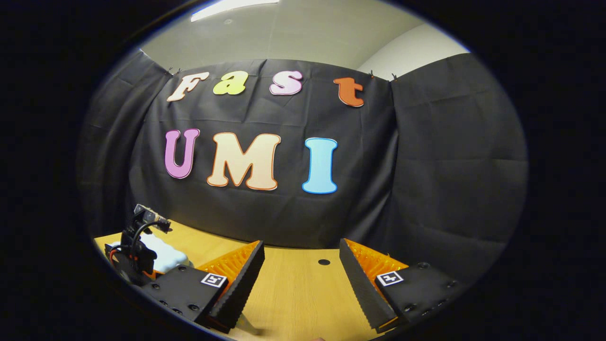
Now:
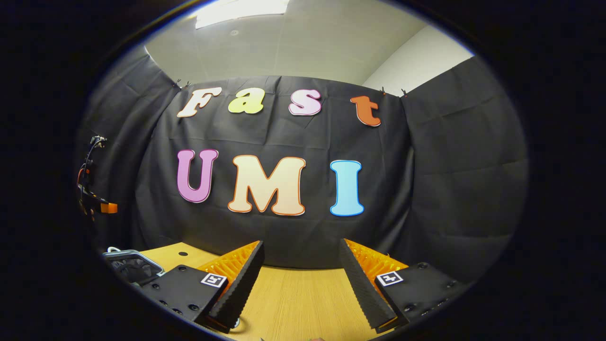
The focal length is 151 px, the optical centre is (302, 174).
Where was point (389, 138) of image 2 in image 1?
[371, 119]
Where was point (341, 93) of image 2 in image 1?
[324, 74]
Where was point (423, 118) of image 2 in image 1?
[410, 102]
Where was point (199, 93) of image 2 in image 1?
[188, 78]
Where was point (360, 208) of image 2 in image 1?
[334, 187]
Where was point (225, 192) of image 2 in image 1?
[205, 168]
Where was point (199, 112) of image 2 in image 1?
[186, 95]
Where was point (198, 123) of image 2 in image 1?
[185, 105]
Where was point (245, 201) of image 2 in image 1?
[222, 175]
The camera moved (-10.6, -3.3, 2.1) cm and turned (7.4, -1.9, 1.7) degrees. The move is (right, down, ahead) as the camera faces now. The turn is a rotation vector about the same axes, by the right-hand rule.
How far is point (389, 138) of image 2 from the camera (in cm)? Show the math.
Match in image 1: (371, 119)
Lens distortion: too large to triangulate
Depth by eye ≈ 83.8 cm
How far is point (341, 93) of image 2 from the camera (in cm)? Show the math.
Match in image 1: (324, 74)
Lens distortion: too large to triangulate
Depth by eye ≈ 90.2 cm
